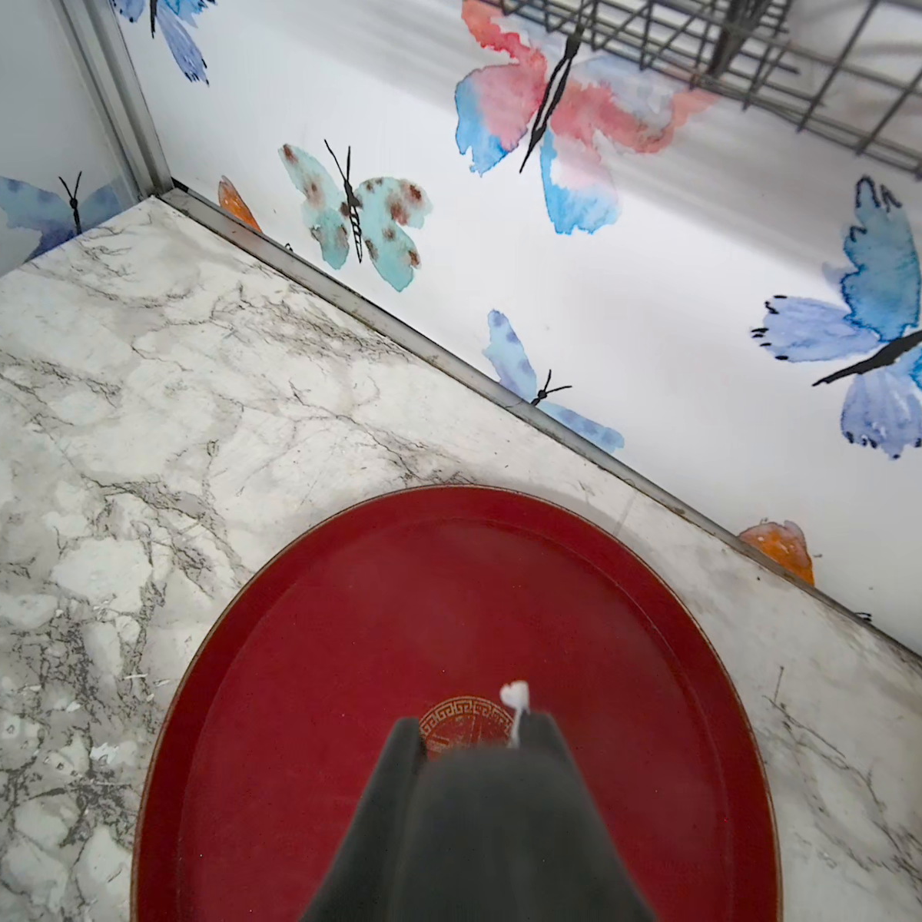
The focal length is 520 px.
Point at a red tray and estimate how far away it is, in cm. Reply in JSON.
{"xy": [452, 590], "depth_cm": 32.3}
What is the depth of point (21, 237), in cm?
47.9
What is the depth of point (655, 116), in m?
0.263
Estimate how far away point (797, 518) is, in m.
0.350
